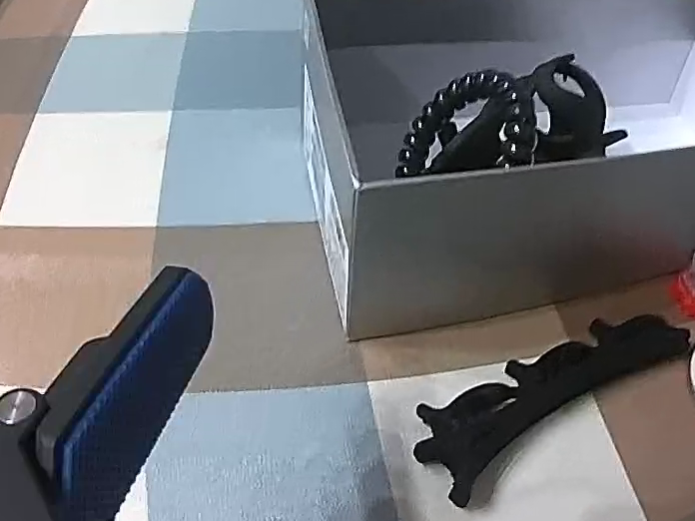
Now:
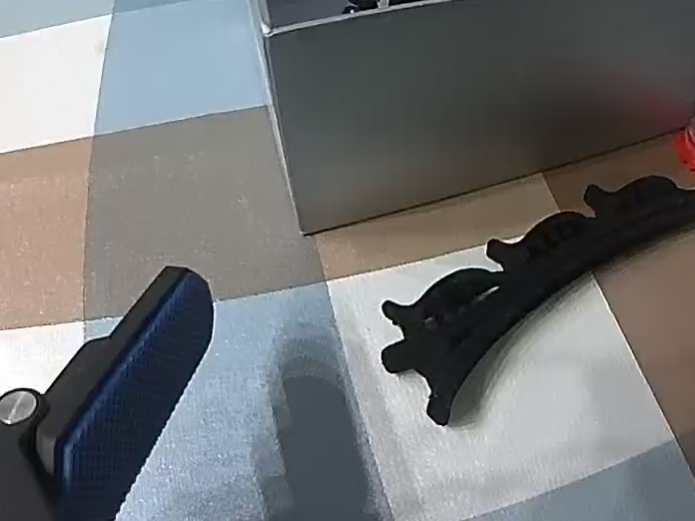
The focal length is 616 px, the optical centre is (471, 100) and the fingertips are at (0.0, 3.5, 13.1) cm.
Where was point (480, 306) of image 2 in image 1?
[498, 413]
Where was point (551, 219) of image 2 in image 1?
[561, 346]
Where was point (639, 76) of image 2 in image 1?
[645, 234]
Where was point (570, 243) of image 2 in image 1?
[576, 367]
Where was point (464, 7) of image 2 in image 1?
[512, 178]
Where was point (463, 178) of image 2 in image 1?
[488, 304]
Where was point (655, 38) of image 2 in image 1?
[662, 206]
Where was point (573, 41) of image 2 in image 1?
[594, 204]
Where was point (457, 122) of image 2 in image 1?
[489, 261]
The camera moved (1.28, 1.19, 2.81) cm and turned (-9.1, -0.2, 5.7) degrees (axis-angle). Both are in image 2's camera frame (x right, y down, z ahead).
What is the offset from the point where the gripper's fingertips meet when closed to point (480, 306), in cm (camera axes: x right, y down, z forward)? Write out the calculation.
Same point in image 1: (498, 413)
Lens distortion: too large to triangulate
Depth ≈ 13.0 cm
Right of the camera ≈ 0.2 cm
Down from the camera ≈ 4.5 cm
Offset = (right, down, depth) − fingertips = (0.2, 4.5, 13.0) − (0.0, 3.5, 13.1) = (0.2, 1.0, -0.1) cm
Between the fingers? maybe
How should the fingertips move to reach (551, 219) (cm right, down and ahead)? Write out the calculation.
Same point in image 1: (561, 346)
Lens distortion: too large to triangulate
Depth ≈ 14.7 cm
Right of the camera = (x − centre x) × depth / focal length = (551 − 471) × 14.7 / 616 = 1.9 cm
Down from the camera = (y − centre y) × depth / focal length = (219 − 100) × 14.7 / 616 = 2.8 cm
Offset = (right, down, depth) − fingertips = (1.9, 2.8, 14.7) − (0.0, 3.5, 13.1) = (1.9, -0.7, 1.6) cm
Between the fingers? no
